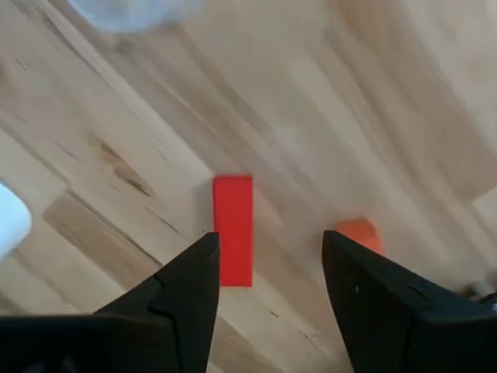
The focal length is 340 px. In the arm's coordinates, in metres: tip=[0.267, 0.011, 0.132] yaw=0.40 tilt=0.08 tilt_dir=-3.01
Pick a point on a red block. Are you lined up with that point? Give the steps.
Red block: at (233, 187)
Where the gripper would land: (274, 148)
Error right in the image ≈ -0.029 m
Error up in the image ≈ -0.030 m
Image right, in the arm's axes = (cos(yaw), sin(yaw)) = (cos(0.40), sin(0.40)) = (0.921, 0.389)
Image up, in the arm's axes = (-sin(yaw), cos(yaw)) = (-0.389, 0.921)
Move = error right × image right + error up × image up = -0.029 × (0.921, 0.389) + (-0.030) × (-0.389, 0.921) = (-0.015, -0.039) m
Target = tip + move = (0.267, 0.011) + (-0.015, -0.039) = (0.252, -0.028) m
Length of the move = √((-0.015)² + (-0.039)²) = 0.042 m
Lined up (within 0.02 m)? 0.042 ≥ 0.02, so no
